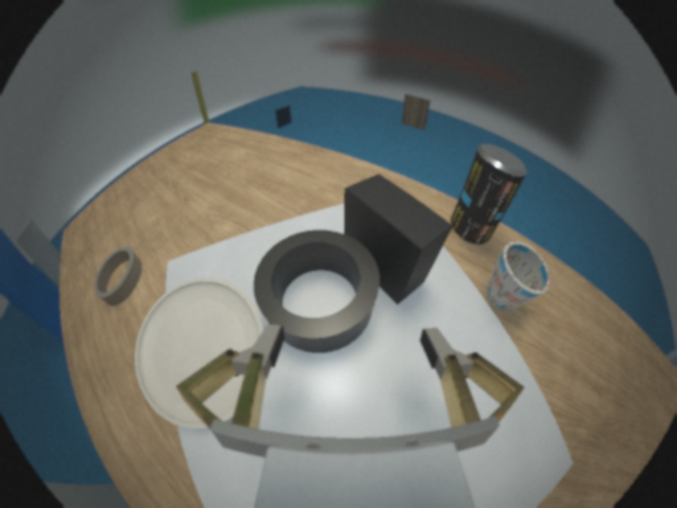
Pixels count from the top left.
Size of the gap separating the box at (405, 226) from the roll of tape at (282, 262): 0.005 metres
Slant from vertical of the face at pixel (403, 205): 90°
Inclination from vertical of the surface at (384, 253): 0°
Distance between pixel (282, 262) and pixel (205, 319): 0.108 metres
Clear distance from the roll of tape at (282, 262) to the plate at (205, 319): 0.006 metres
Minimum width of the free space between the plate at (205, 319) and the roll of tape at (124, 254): 0.072 metres
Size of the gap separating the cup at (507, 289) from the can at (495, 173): 0.041 metres
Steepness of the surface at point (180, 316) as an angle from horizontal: 0°
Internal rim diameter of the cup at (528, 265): 0.060 metres
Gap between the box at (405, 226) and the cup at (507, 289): 0.072 metres
